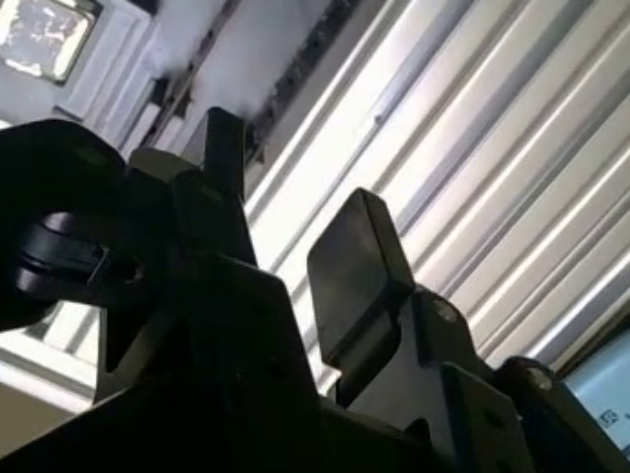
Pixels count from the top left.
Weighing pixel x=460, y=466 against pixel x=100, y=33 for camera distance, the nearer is pixel x=460, y=466.
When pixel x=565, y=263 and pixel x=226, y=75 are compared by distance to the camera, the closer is pixel x=226, y=75.
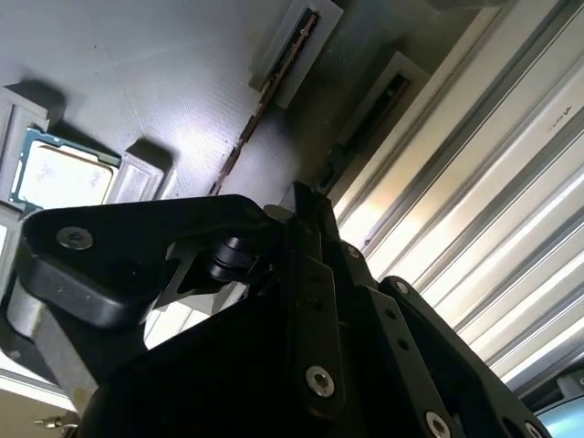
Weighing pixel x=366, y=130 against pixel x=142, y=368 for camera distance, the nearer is pixel x=142, y=368.
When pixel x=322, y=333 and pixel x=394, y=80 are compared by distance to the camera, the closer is pixel x=322, y=333.
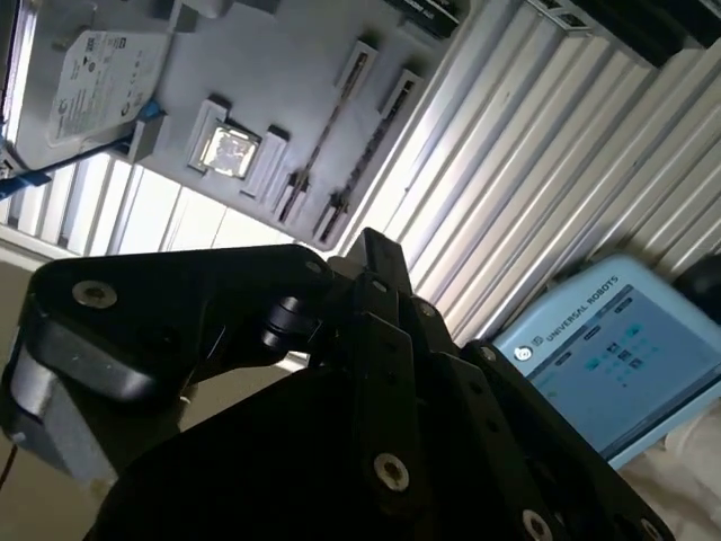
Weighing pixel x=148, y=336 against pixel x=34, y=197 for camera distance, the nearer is pixel x=148, y=336.
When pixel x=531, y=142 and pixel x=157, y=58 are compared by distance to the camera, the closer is pixel x=157, y=58.
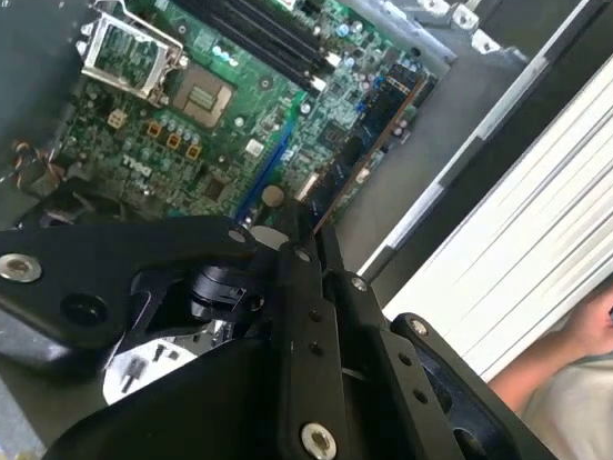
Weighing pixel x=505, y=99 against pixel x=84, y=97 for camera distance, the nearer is pixel x=505, y=99.
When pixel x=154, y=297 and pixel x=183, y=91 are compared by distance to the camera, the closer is pixel x=154, y=297.
